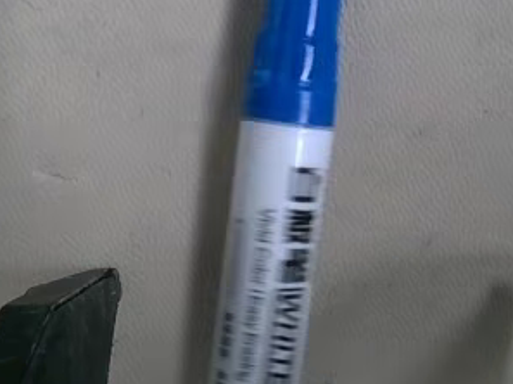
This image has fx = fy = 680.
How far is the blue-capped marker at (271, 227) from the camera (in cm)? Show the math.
True span ≈ 1.4 cm
Endpoints: (229, 222), (318, 233)
Span in the image = √((318 - 229)² + (233 - 222)²) = 90 px
Depth = focal length × true span / span in the image = 680 × 1.4 / 90 = 10.6 cm
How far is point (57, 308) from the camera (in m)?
0.08
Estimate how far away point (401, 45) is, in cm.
10.3
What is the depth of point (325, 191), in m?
0.10
